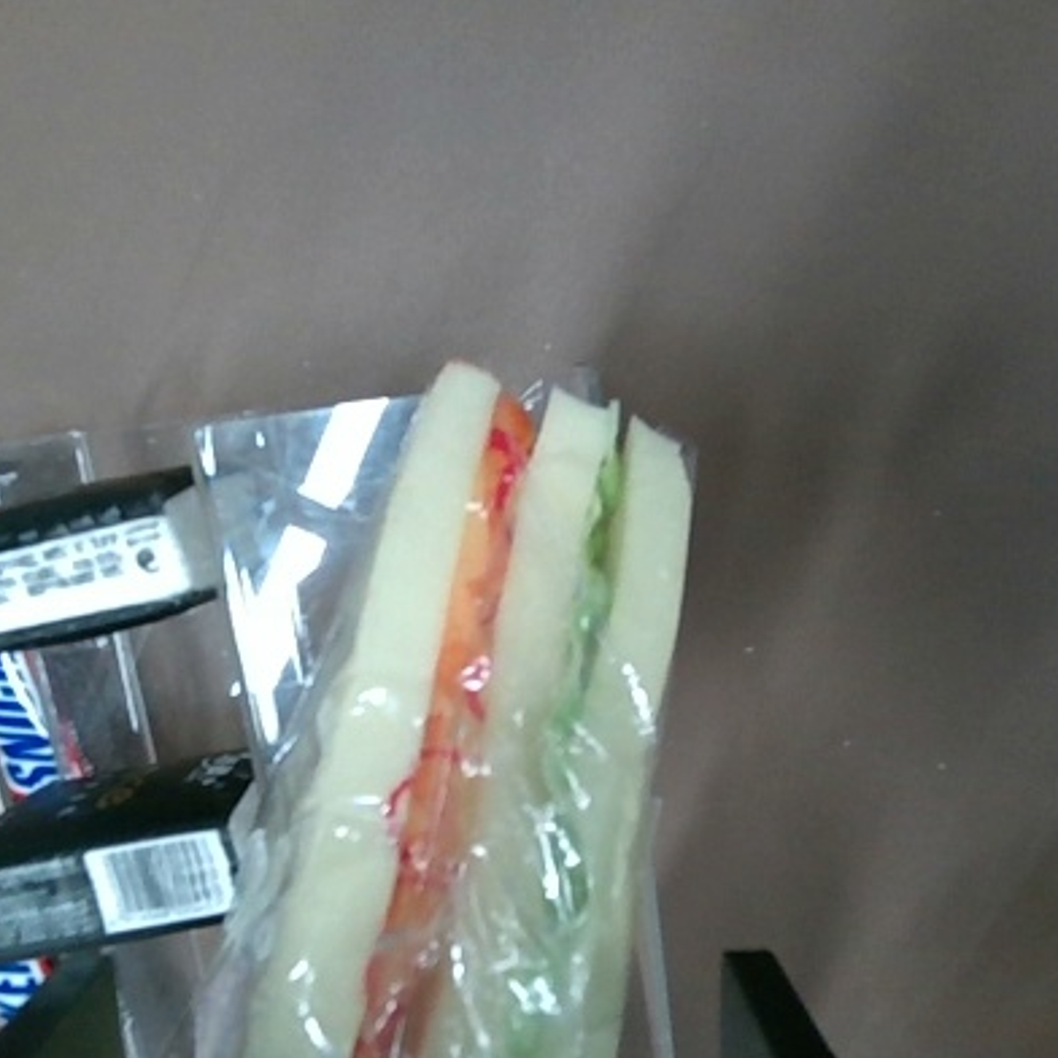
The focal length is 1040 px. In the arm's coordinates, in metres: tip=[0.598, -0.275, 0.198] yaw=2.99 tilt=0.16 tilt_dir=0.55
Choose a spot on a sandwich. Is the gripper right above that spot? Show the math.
Sandwich: pixel (457, 848)
Going straight down, the gripper lands at: (429, 963)
Error right in the picture ~ 0.007 m
Error up in the picture ~ 0.023 m
Picture right, in the arm's axes = (cos(yaw), sin(yaw)) = (cos(2.99), sin(2.99)) = (-0.989, 0.151)
Picture up, in the arm's axes = (-sin(yaw), cos(yaw)) = (-0.151, -0.989)
Move = error right * picture right + error up * picture up = 0.007 * (-0.989, 0.151) + 0.023 * (-0.151, -0.989) = (-0.010, -0.022) m
New position = tip + move = (0.598, -0.275) + (-0.010, -0.022) = (0.588, -0.297) m
Length of the move = sqrt((-0.010)**2 + (-0.022)**2) = 0.024 m
Lined up (within 0.02 m)? 0.024 >= 0.02, so no
